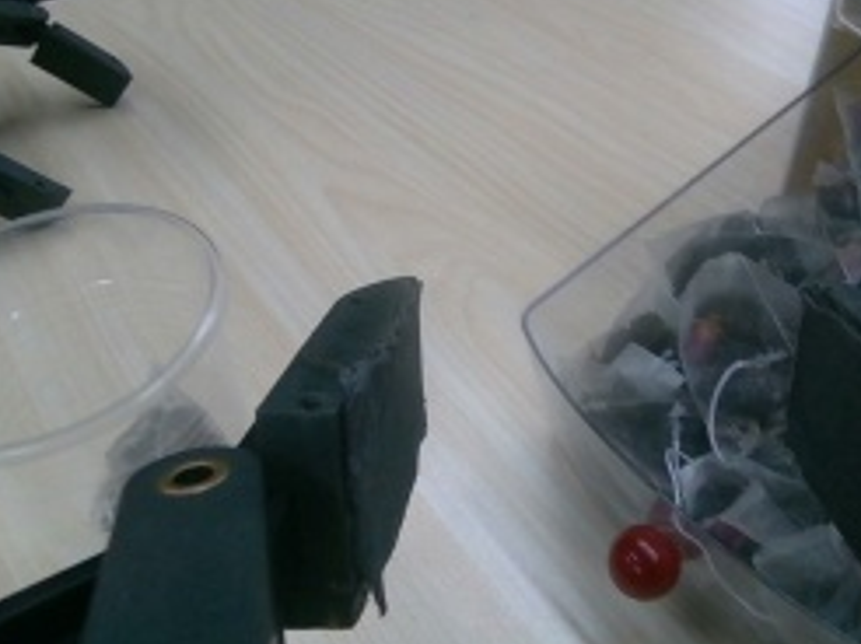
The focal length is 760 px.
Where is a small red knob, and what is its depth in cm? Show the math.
Location: (645, 558)
Edges: (610, 563), (684, 563)
Apparent size = 684 - 610 = 74 px
Physical size ≈ 1.7 cm
Distance from the camera = focal length × physical size / apparent size = 760 × 1.7 / 74 = 17.5 cm
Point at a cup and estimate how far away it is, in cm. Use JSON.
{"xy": [8, 334], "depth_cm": 17.8}
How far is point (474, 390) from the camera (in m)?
0.254
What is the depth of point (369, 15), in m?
0.450
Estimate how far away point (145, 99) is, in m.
0.383
